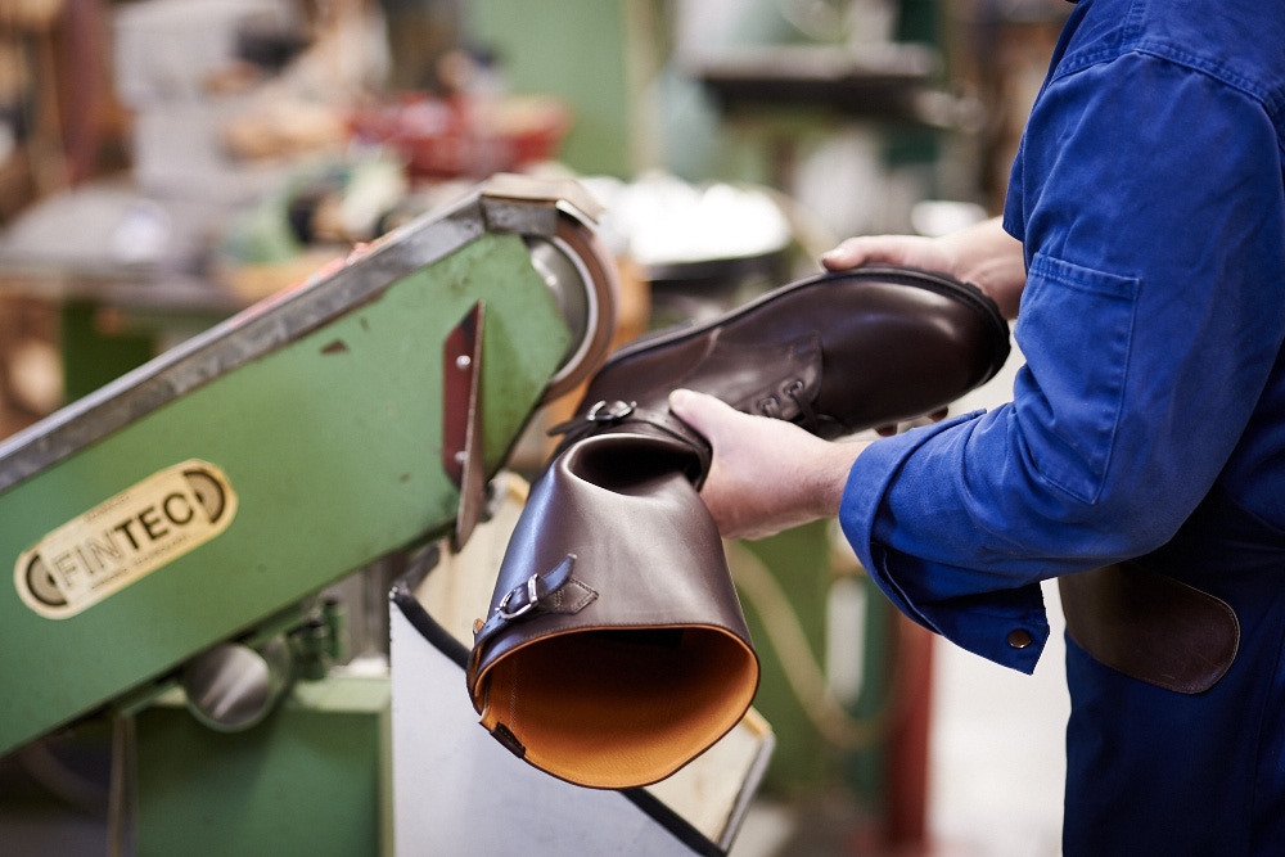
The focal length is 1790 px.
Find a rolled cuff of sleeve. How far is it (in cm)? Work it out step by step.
Position in the image: (934, 581)
Endpoints: (852, 468), (1024, 671)
Span in pixels = √((1024 − 852)² + (671 − 468)²) = 266 px
Physical span ≈ 13.6 cm
Depth = focal length × physical span / span in pixels = 1790 × 13.6 / 266 = 91.5 cm
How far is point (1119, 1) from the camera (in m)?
0.80
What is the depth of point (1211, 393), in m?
0.80
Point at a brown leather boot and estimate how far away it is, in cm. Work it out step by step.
Position in the image: (645, 536)
Endpoints: (506, 744), (896, 270)
Span in pixels = √((896 − 506)² + (744 − 270)²) = 614 px
Physical span ≈ 30.9 cm
Depth = focal length × physical span / span in pixels = 1790 × 30.9 / 614 = 90.1 cm
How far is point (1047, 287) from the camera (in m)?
0.81
